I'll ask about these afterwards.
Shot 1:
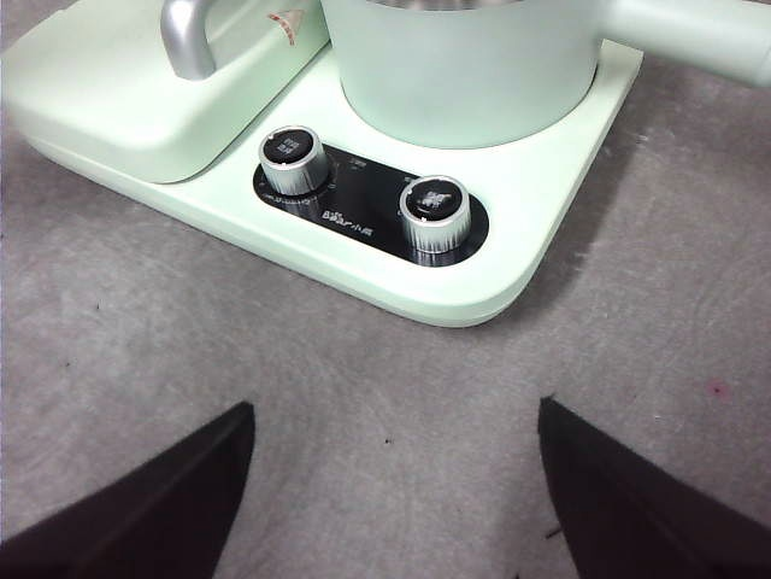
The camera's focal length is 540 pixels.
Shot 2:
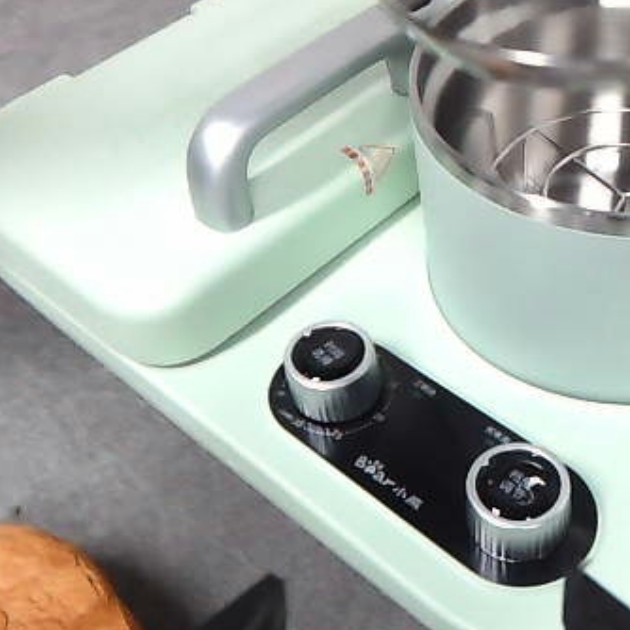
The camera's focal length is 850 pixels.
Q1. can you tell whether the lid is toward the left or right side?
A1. Right.

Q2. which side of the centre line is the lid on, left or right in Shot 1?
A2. Left.

